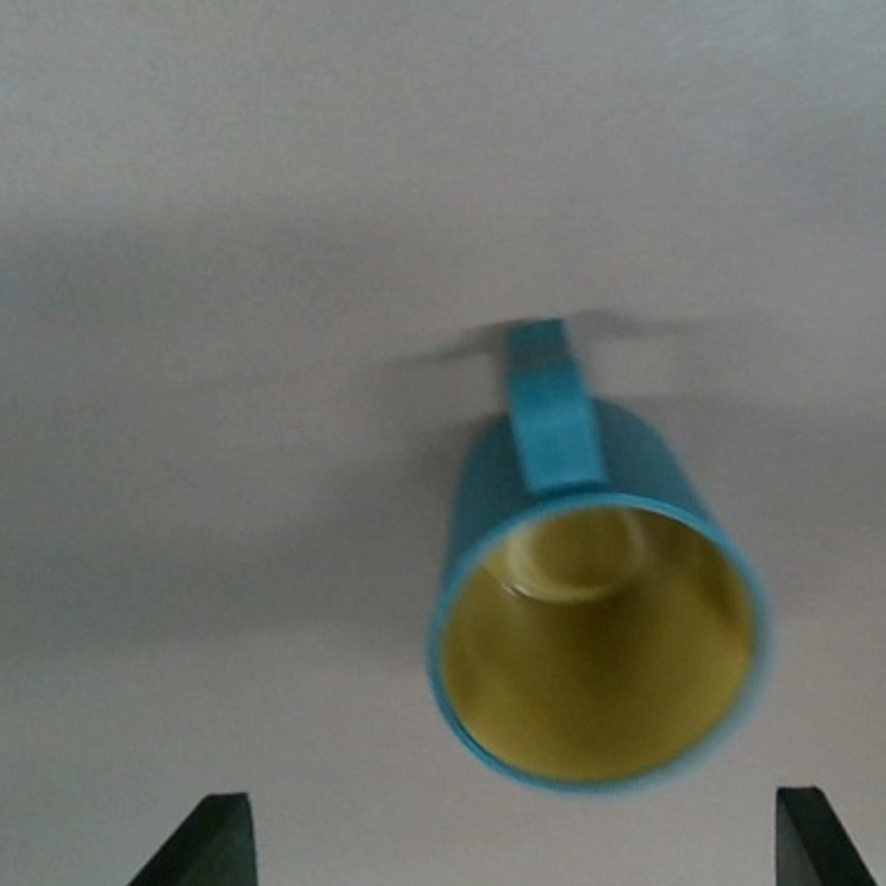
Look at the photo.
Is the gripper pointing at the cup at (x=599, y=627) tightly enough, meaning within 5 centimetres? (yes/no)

yes

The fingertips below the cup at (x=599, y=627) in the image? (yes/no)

yes

